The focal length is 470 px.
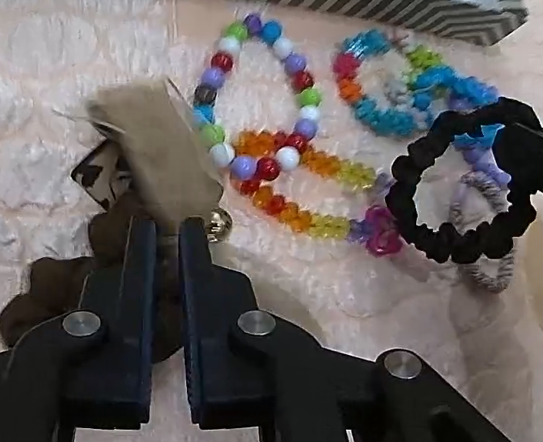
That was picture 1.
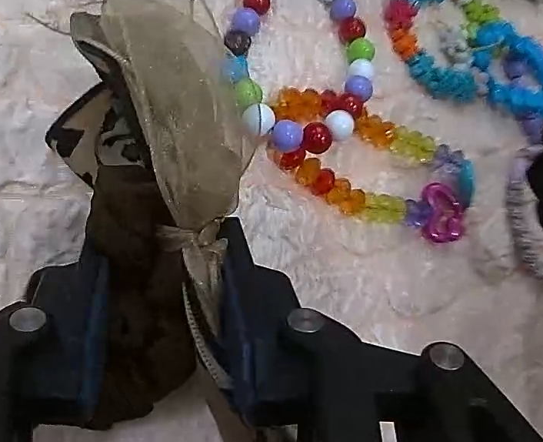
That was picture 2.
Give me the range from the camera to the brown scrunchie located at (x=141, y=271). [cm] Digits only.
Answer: 10.4
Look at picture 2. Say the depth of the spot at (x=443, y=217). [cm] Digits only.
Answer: 16.9
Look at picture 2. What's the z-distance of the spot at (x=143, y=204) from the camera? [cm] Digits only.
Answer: 10.3
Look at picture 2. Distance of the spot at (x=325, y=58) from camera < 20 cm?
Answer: Yep
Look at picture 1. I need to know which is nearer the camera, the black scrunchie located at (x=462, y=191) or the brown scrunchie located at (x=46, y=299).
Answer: brown scrunchie
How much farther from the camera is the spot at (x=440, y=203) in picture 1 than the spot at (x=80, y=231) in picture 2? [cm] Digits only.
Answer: 10.7
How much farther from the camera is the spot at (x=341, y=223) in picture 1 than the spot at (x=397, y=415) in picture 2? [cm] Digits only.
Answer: 11.9
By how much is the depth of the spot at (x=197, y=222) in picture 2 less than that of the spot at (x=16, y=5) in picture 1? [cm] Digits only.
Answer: 5.4
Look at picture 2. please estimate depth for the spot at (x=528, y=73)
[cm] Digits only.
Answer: 20.9
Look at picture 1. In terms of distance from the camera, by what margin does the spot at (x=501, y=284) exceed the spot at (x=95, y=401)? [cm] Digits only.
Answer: 16.9
